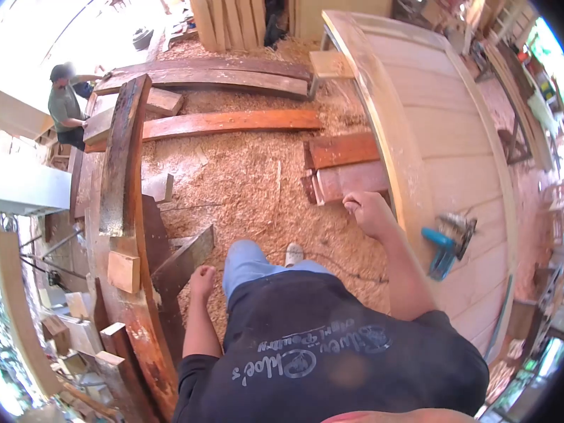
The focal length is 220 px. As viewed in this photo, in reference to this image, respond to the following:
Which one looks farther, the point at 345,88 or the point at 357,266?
the point at 345,88

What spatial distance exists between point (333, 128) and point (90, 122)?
2090 mm

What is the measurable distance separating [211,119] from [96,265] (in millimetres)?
1213

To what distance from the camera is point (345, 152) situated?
1055 mm

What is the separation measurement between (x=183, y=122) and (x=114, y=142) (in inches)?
35.43

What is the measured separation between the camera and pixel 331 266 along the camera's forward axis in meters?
1.437

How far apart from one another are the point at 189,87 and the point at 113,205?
1281mm

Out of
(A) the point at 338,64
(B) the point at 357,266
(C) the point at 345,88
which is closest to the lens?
(A) the point at 338,64

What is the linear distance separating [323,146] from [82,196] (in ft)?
10.210

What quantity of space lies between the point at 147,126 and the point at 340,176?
146.2 cm

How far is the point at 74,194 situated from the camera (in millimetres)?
1942

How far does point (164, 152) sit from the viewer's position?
1.477 metres

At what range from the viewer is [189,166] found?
1.483m

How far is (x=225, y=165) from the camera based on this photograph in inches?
58.66

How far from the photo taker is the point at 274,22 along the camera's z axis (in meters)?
1.408

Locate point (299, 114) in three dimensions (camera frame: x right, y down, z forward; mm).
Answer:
(130, -693, 1448)

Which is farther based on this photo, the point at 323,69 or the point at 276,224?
the point at 276,224

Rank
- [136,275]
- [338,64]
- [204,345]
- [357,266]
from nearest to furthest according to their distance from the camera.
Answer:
1. [204,345]
2. [136,275]
3. [338,64]
4. [357,266]

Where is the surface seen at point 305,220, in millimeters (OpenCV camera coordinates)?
(160, 62, 1453)

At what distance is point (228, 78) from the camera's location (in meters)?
1.419

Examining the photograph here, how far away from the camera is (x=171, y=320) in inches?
30.99

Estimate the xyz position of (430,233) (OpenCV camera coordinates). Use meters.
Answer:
(0.461, 0.071, 0.553)
